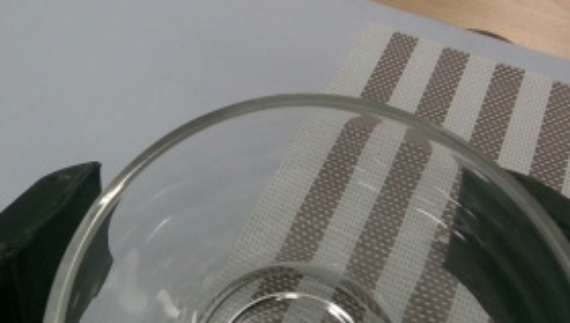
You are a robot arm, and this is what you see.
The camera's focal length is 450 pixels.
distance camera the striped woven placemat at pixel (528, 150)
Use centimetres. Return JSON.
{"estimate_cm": 17.4}
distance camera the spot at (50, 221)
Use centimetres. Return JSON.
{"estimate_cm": 6.8}
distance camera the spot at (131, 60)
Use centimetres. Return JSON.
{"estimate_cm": 19.7}
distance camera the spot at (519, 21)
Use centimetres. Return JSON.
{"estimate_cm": 24.1}
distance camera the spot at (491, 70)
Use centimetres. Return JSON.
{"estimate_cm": 19.4}
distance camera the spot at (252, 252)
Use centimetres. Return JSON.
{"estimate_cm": 14.2}
